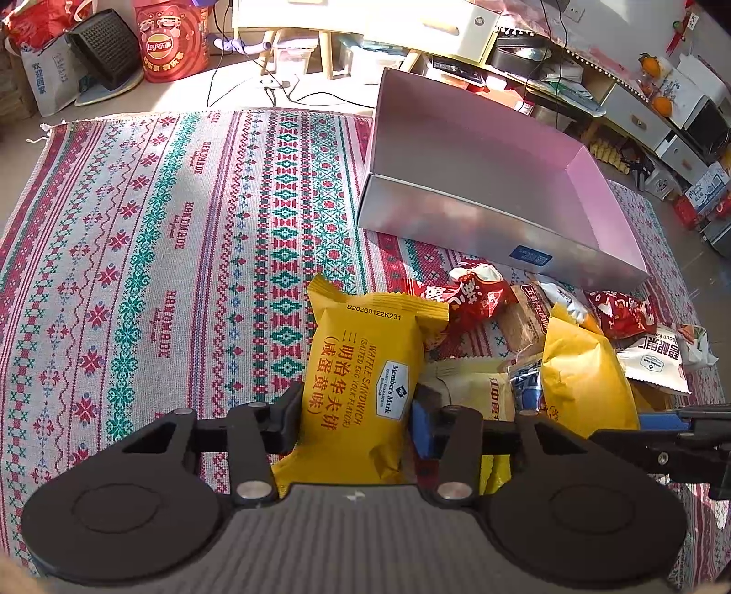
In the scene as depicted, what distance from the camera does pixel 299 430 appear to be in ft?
0.40

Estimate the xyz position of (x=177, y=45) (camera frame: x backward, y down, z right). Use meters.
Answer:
(-0.703, -0.833, -0.552)

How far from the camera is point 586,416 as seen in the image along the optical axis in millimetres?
128

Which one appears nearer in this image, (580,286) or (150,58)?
(580,286)

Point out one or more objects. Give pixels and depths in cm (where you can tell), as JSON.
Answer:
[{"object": "red tub", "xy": [168, 41]}, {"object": "rug", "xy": [182, 251], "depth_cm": 18.7}, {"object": "yellow waffle sandwich packet", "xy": [365, 365], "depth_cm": 13.2}, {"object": "open pink box", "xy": [457, 219], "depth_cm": 20.0}]

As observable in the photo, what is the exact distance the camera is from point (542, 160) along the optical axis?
1.035 feet

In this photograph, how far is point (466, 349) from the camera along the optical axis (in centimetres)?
19.2

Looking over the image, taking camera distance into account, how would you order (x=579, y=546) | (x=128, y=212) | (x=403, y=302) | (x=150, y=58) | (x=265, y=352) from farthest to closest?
(x=150, y=58) → (x=128, y=212) → (x=265, y=352) → (x=403, y=302) → (x=579, y=546)

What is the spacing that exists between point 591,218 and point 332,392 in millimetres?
325

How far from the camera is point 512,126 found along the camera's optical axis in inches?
11.55

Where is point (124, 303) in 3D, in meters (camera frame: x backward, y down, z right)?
(-0.163, -0.006, -0.132)

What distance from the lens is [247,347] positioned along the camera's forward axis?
0.559 feet

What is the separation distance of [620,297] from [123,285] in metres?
0.34

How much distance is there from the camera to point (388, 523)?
0.05 m

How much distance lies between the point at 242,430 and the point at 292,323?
0.10m

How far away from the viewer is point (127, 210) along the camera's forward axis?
7.62 inches

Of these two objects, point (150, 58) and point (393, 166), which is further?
point (150, 58)

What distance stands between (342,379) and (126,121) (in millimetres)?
310
